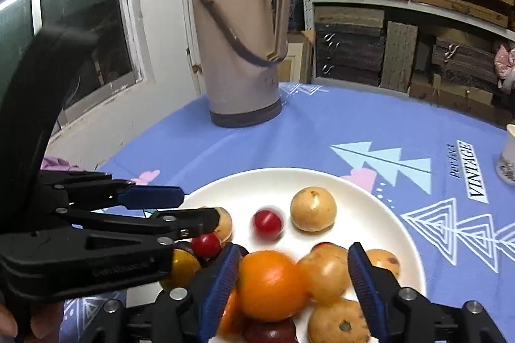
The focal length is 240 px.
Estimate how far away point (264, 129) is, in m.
0.428
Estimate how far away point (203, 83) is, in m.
1.429
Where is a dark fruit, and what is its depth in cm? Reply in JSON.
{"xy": [273, 342], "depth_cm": 13.1}
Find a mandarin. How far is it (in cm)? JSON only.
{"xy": [273, 288], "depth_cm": 12.7}
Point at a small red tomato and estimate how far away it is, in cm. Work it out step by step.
Pixel: (267, 221)
Edges: (268, 208), (268, 240)
Apparent size = 240 - 208 = 32 px
True size ≈ 3.0 cm
Distance from the camera = focal length · true size / apparent size = 240 · 3.0 / 32 = 22.5 cm
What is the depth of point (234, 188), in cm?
26.5
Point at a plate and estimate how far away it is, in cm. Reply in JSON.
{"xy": [364, 219], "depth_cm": 22.8}
